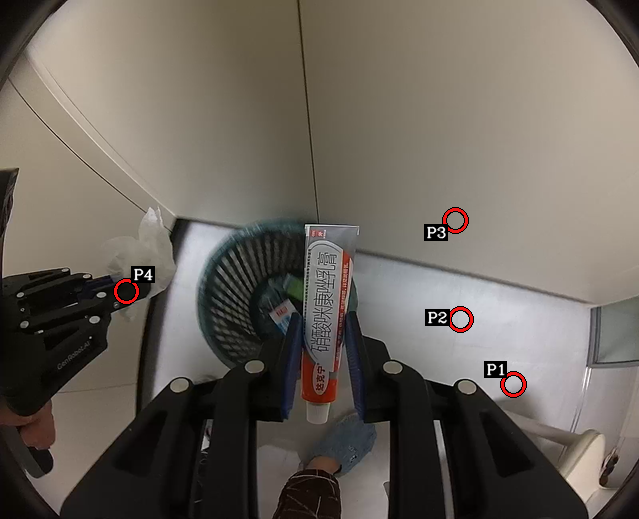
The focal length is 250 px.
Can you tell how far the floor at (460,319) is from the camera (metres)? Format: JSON {"answer_m": 0.609}
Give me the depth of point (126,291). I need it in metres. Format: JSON {"answer_m": 0.132}
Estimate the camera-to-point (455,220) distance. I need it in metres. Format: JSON {"answer_m": 0.333}
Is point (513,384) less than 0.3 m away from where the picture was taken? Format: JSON {"answer": false}
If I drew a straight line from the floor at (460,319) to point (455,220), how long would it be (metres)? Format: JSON {"answer_m": 0.402}
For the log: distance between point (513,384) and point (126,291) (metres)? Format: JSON {"answer_m": 0.933}
